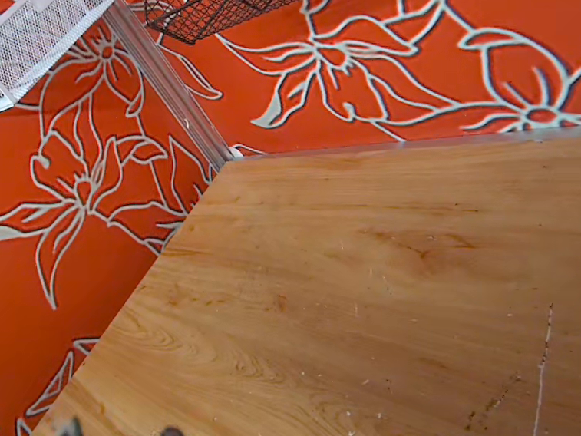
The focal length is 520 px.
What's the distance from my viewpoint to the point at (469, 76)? 65.6 cm
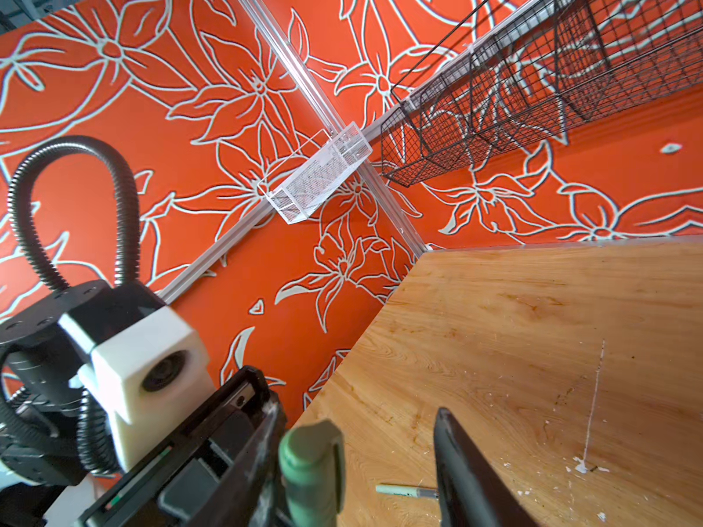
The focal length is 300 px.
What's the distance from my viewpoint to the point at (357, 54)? 65.1 cm
